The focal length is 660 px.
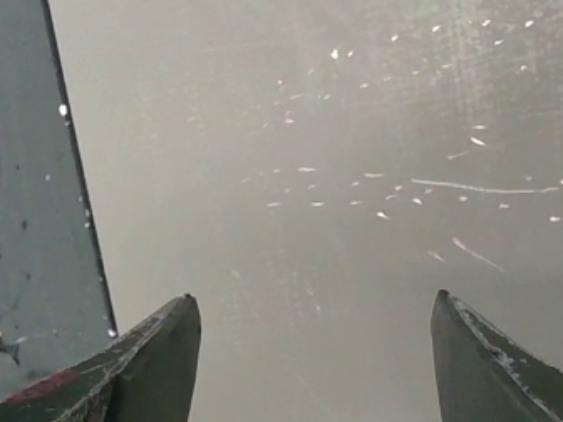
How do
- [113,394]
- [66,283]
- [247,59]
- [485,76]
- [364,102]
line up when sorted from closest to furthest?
[113,394] → [485,76] → [364,102] → [247,59] → [66,283]

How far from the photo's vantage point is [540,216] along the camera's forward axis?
0.193 meters

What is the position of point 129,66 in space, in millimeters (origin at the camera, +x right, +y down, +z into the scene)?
(-61, -59, 274)

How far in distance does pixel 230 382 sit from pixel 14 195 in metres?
0.141

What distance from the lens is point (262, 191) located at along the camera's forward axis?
24.7 cm

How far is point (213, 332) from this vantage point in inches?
10.67

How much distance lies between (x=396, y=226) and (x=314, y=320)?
5.0 cm

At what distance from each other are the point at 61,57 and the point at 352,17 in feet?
0.466

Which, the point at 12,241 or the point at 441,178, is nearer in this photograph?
the point at 441,178

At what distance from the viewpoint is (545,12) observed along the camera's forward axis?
18.4cm

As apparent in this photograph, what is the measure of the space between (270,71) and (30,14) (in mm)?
128

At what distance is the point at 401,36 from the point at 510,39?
0.114ft

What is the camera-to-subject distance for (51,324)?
1.054ft

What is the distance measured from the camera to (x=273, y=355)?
0.840 feet

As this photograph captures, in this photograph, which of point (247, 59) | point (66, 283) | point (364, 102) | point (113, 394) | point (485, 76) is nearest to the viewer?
point (113, 394)

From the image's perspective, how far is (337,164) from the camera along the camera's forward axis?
228 millimetres

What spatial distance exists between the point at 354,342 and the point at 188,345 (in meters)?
0.107

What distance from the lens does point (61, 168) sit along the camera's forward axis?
304 millimetres

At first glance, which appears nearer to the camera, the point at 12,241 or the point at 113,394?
the point at 113,394

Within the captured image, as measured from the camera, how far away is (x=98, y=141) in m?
0.290

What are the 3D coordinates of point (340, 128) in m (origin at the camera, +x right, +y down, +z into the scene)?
(0.021, -0.028, 0.226)

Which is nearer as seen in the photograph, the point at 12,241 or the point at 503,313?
the point at 503,313

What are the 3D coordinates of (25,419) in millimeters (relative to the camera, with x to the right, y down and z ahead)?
(-32, 26, 83)
